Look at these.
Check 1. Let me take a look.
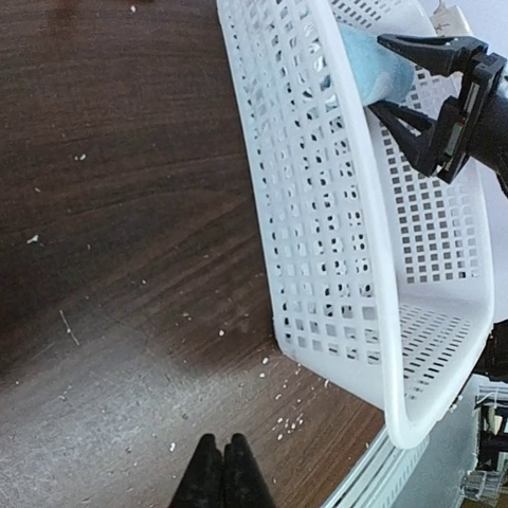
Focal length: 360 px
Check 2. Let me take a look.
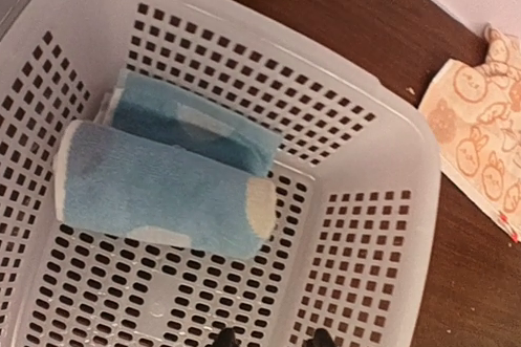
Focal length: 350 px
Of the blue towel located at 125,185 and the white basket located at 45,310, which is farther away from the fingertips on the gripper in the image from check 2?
The white basket.
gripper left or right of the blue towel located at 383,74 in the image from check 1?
Left.
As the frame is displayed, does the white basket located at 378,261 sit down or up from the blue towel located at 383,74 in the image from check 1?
Down.
